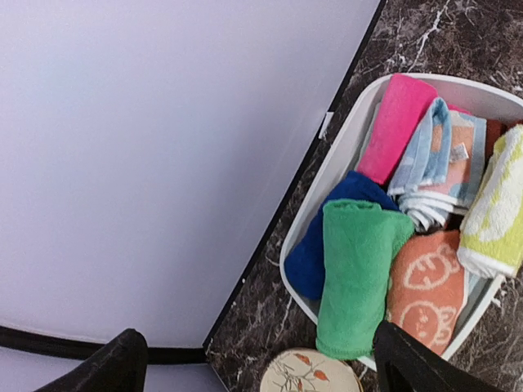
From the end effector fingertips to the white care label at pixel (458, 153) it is 28.1 cm.
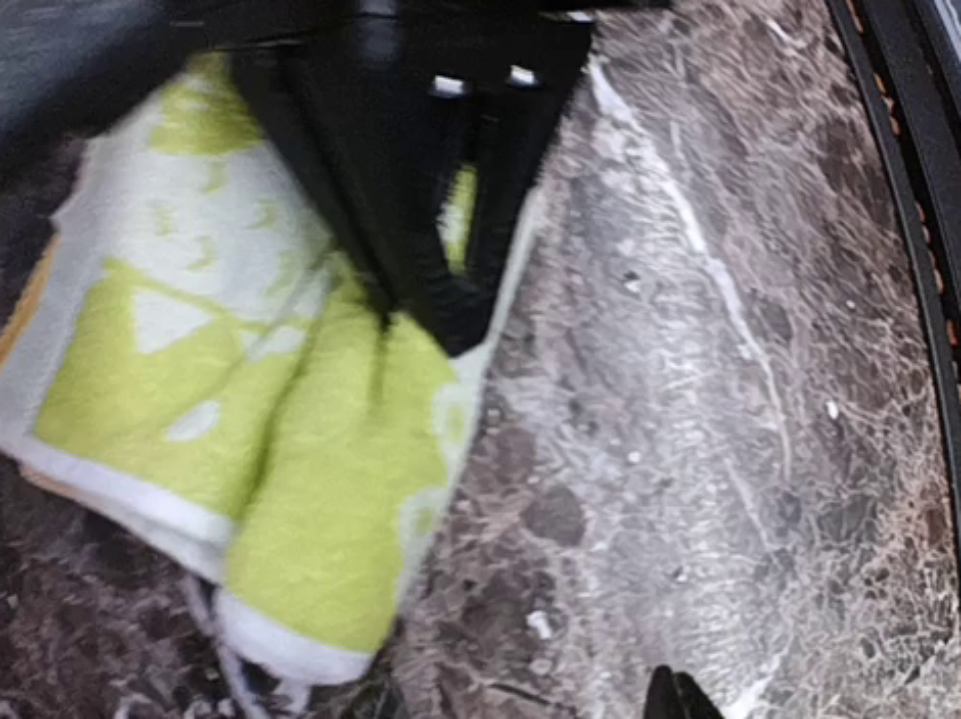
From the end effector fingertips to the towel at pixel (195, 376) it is 10.9 cm.
